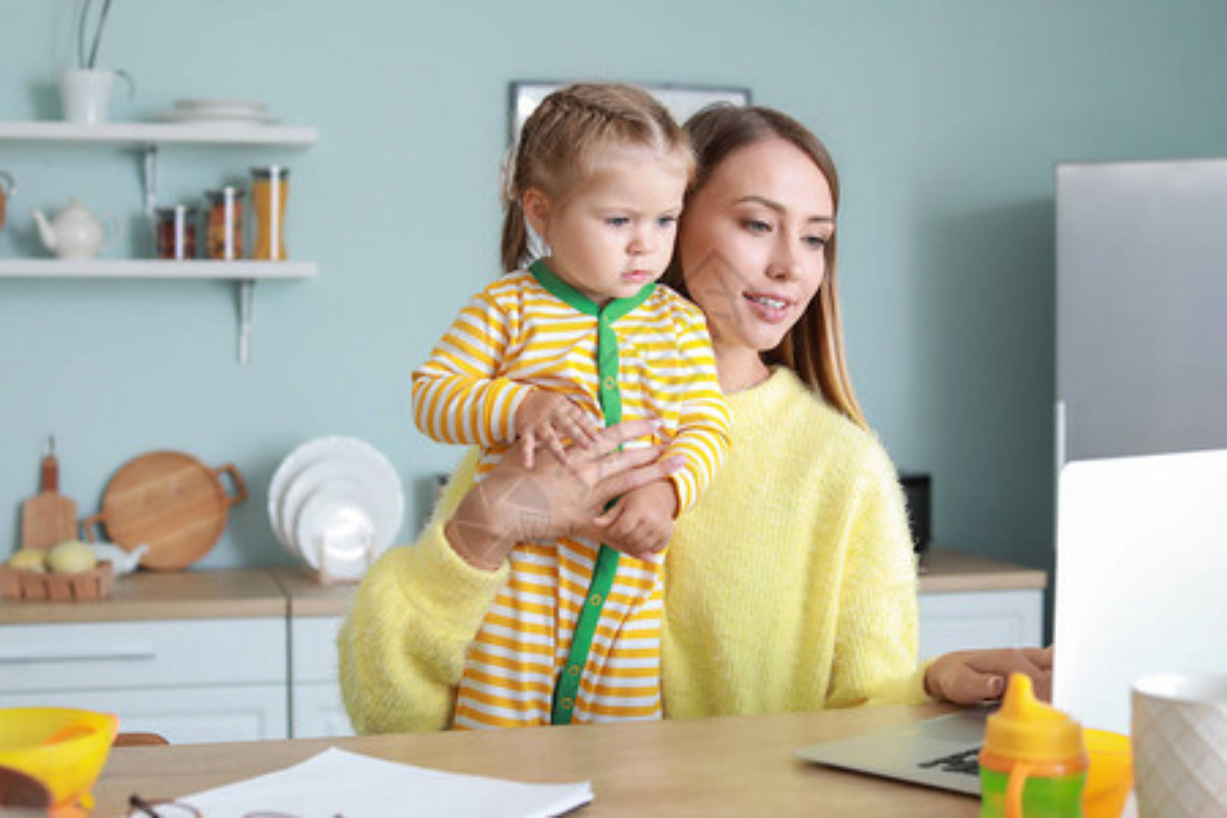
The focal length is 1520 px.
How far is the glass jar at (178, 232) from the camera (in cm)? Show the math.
Edges: (177, 203), (177, 260)
Physical size ≈ 12.1 cm
Size in pixels = 260 − 203 = 57 px
Distance = focal length × physical size ÷ size in pixels = 1520 × 12.1 ÷ 57 = 322.7 cm
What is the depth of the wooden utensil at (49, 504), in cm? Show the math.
Edges: (49, 436), (49, 548)
Physical size ≈ 24.0 cm
Size in pixels = 548 − 436 = 112 px
Distance = focal length × physical size ÷ size in pixels = 1520 × 24.0 ÷ 112 = 325.7 cm
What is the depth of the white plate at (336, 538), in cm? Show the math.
Edges: (328, 492), (328, 584)
Physical size ≈ 19.4 cm
Size in pixels = 584 − 492 = 92 px
Distance = focal length × physical size ÷ size in pixels = 1520 × 19.4 ÷ 92 = 320.5 cm
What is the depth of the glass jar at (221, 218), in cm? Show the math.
Edges: (224, 185), (224, 260)
Physical size ≈ 15.9 cm
Size in pixels = 260 − 185 = 75 px
Distance = focal length × physical size ÷ size in pixels = 1520 × 15.9 ÷ 75 = 322.2 cm
